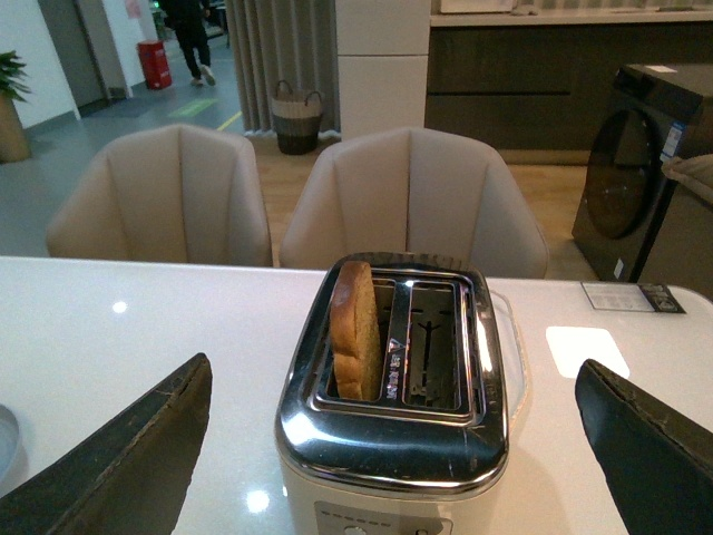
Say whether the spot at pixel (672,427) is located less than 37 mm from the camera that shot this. no
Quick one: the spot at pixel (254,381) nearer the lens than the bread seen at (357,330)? no
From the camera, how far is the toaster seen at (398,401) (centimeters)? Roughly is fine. 29 cm
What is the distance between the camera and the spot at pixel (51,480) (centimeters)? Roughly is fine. 6 cm
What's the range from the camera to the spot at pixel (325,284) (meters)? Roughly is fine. 0.41 m
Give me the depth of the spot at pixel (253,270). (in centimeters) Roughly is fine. 79 cm
